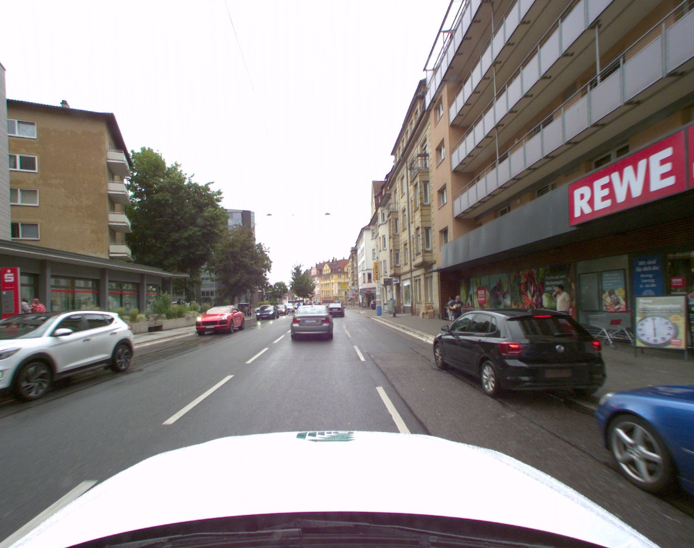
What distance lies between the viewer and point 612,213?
860 centimetres

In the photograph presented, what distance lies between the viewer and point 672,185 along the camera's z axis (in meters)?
7.02

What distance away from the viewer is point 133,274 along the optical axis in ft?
89.3

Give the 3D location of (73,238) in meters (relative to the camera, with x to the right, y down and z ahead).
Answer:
(-22.87, -2.93, 27.78)

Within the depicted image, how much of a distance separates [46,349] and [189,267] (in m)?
38.0

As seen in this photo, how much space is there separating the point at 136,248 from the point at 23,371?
38.6 meters

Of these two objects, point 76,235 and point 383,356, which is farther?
point 76,235

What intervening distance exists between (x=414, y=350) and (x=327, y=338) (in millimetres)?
4182

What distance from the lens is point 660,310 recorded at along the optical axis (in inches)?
340

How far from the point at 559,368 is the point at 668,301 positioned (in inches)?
205

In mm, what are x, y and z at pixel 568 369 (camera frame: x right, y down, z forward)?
(3311, 1438, 5491)

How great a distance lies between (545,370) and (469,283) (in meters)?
17.0

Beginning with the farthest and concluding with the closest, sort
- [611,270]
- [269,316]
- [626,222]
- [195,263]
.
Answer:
[195,263]
[269,316]
[611,270]
[626,222]

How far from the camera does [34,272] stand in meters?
17.6

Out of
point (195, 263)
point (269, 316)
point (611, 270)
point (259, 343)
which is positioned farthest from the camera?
point (195, 263)

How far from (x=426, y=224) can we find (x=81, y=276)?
76.2 ft

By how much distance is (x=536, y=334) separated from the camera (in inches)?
222

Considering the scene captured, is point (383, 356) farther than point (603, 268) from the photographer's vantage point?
No

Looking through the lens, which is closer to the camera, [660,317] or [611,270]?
[660,317]

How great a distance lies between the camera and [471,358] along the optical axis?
6.74m

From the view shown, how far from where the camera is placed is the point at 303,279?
45736 millimetres

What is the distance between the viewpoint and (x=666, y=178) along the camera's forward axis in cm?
713

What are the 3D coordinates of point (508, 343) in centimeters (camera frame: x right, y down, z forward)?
(251, 109, 567)
